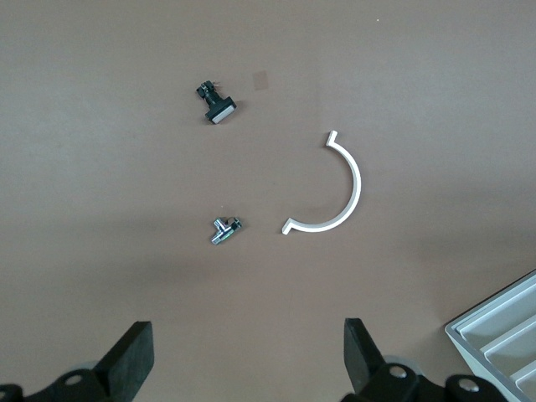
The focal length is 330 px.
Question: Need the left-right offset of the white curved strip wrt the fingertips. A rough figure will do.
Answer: 4 cm right

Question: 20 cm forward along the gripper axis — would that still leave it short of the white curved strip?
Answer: yes

